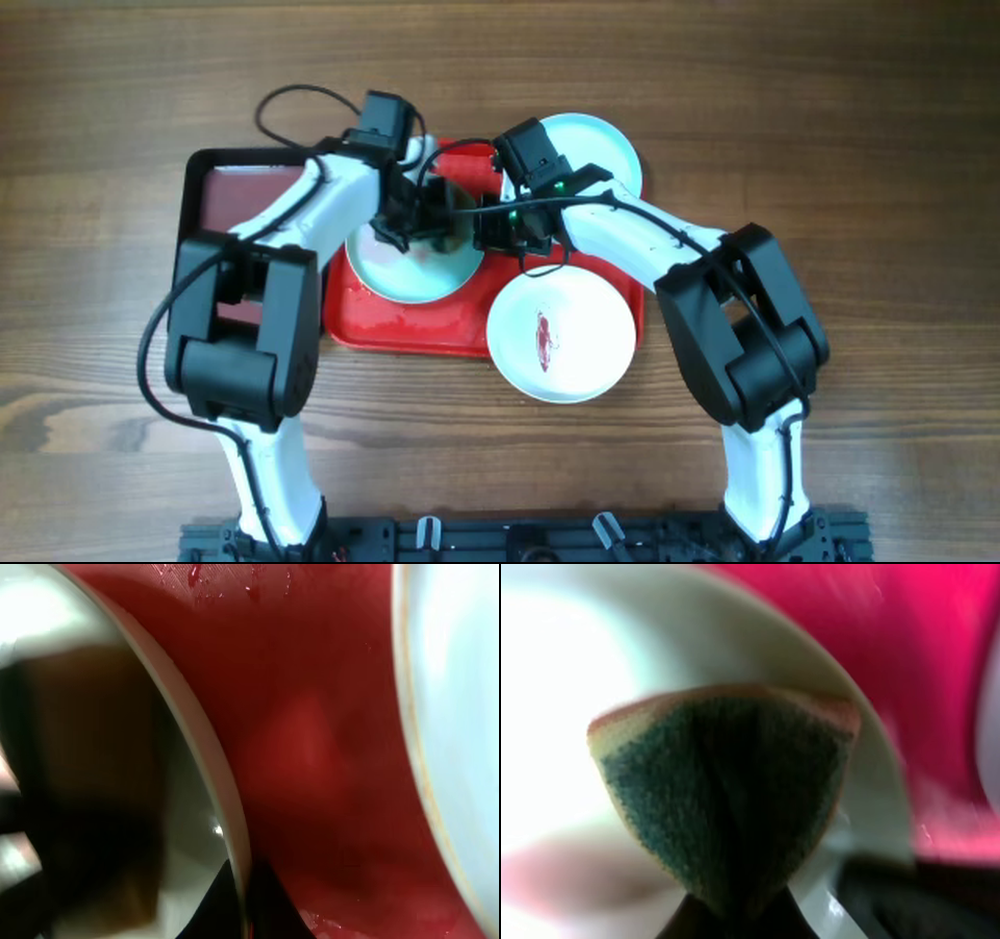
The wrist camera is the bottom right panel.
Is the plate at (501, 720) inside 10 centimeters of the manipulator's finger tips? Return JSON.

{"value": true}

